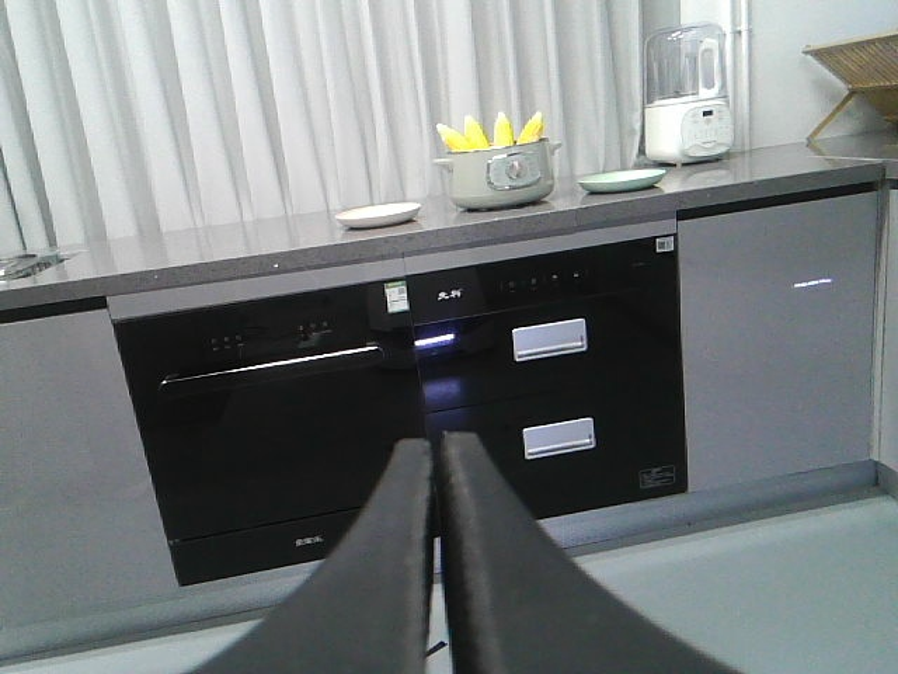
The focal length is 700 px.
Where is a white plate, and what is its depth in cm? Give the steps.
Pixel: (376, 215)
Edge pixels: (336, 221), (418, 211)
Apparent span = √((418 - 336)² + (221 - 211)²) = 83 px
Actual span ≈ 18.3 cm
Distance from the camera = focal length × actual span / apparent span = 700 × 18.3 / 83 = 154.3 cm
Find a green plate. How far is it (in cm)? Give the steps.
Pixel: (622, 180)
Edge pixels: (580, 186), (664, 176)
Apparent span = √((664 - 580)² + (186 - 176)²) = 85 px
Actual span ≈ 18.2 cm
Distance from the camera = focal length × actual span / apparent span = 700 × 18.2 / 85 = 149.9 cm
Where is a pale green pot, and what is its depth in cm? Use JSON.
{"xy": [500, 174], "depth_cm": 150.3}
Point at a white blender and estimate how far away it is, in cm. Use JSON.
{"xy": [686, 94], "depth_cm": 194.3}
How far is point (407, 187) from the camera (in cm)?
204.3
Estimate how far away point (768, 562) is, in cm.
154.0
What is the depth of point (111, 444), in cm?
144.5
